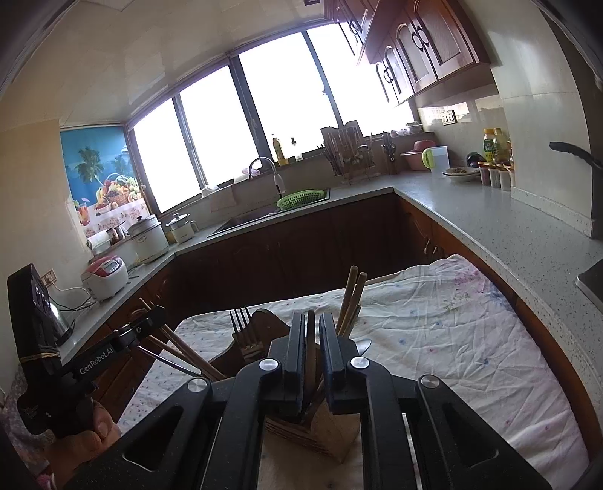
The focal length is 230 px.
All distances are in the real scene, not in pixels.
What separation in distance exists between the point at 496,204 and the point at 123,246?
6.867 ft

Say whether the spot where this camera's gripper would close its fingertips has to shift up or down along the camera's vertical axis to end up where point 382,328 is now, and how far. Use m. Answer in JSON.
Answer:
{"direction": "down", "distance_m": 0.078}

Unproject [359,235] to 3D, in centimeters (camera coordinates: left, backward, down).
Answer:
(-27.0, -115.2, -11.4)

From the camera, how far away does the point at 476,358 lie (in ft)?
0.748

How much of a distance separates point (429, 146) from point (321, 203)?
0.806 meters

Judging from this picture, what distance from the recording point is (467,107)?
772 millimetres

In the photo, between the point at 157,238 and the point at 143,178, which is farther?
the point at 143,178

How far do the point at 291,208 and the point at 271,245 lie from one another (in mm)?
225

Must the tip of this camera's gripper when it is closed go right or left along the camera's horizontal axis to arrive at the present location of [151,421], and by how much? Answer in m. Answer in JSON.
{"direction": "left", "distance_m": 0.047}

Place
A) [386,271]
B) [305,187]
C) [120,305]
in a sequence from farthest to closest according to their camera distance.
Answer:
1. [305,187]
2. [386,271]
3. [120,305]

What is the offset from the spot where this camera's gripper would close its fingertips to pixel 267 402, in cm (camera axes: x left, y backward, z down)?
(1.4, 6.4, 1.1)

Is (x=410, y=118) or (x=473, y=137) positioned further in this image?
(x=410, y=118)

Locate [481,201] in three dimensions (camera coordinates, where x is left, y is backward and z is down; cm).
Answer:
(-53.8, -54.6, -17.5)

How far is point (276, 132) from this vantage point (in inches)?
61.50

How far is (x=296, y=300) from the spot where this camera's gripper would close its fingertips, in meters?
0.394

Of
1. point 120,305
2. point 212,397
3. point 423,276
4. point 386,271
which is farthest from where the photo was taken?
point 386,271

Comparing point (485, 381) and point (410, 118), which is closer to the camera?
point (485, 381)

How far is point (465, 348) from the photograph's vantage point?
25.1 cm

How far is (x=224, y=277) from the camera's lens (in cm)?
134.5

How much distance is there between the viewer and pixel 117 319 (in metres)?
0.789

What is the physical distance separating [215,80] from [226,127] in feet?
1.541

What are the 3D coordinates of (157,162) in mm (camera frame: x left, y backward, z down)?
(1378, -1691, -882)

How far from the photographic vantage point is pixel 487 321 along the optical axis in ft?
0.876

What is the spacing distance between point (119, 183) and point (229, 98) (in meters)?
1.197

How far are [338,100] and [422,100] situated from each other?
2.053 feet

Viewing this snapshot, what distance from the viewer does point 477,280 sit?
34.9cm

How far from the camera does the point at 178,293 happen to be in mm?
1269
